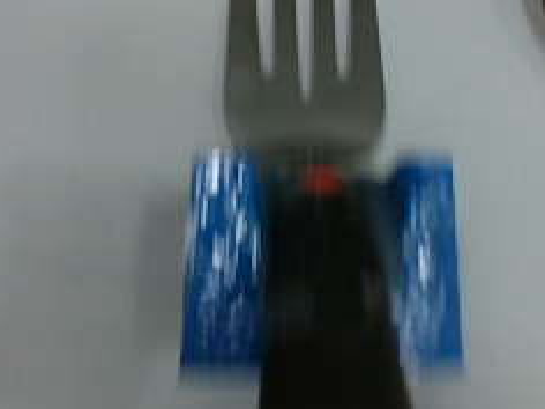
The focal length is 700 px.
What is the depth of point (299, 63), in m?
0.198
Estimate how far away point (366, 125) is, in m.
0.191
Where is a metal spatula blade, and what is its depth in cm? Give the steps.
Position in the image: (340, 119)
Opposite edges: (229, 36), (377, 36)
Apparent size = 377 - 229 = 148 px
Actual size ~ 4.2 cm
Depth = focal length * actual size / apparent size = 700 * 4.2 / 148 = 19.9 cm
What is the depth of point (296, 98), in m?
0.191
